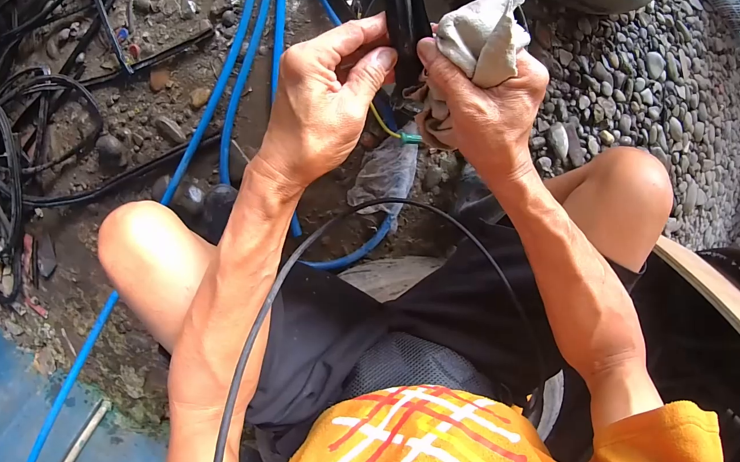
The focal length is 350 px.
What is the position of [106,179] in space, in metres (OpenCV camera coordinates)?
(-0.587, -0.108, 0.616)

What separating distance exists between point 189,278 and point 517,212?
0.276 meters

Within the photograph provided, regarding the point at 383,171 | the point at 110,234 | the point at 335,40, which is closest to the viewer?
the point at 335,40

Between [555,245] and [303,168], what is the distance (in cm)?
20.3

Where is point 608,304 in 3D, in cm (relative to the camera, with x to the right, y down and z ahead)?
(21.4, 6.8, 25.6)

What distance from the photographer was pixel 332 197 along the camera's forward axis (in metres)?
0.695

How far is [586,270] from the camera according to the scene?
25.8 cm

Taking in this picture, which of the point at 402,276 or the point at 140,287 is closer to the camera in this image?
the point at 140,287

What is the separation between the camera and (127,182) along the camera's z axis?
0.617 meters

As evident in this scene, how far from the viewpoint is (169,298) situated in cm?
26.2

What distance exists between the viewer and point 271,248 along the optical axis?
24.9cm

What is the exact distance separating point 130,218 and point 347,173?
1.550 feet

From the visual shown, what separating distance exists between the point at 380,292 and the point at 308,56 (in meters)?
0.419

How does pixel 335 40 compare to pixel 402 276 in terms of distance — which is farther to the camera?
pixel 402 276

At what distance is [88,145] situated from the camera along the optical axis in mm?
591

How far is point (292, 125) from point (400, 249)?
0.553 metres

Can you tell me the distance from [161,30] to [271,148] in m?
0.613

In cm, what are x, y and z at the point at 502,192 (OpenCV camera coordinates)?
(10.1, -2.8, 25.2)

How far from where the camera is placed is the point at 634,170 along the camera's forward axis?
10.37 inches

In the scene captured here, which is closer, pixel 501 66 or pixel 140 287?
pixel 501 66

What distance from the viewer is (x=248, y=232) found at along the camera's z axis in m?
0.228

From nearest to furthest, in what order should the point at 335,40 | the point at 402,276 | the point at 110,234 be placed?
the point at 335,40
the point at 110,234
the point at 402,276

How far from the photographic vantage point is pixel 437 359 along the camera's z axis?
1.164 feet
